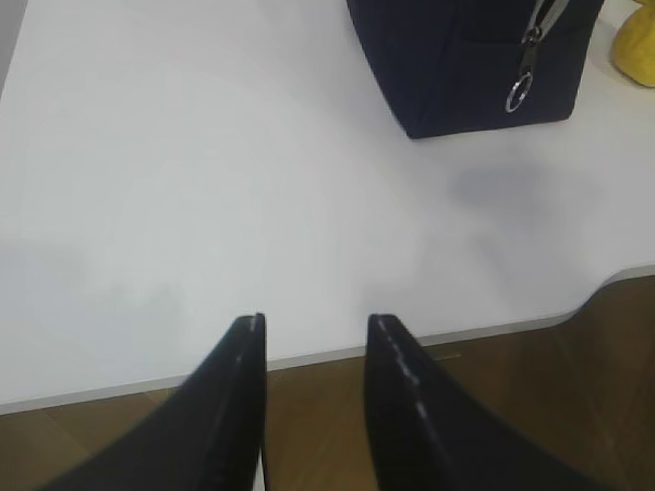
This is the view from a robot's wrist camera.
**If the camera turned toward the zipper located at (540, 27) and badly overshot, from which edge of the view would the zipper located at (540, 27) leave, left or right?**
left

**The zipper located at (540, 27) never gets reached by a sideways scan starting at the image centre if the scan goes which way, left or right?**
left

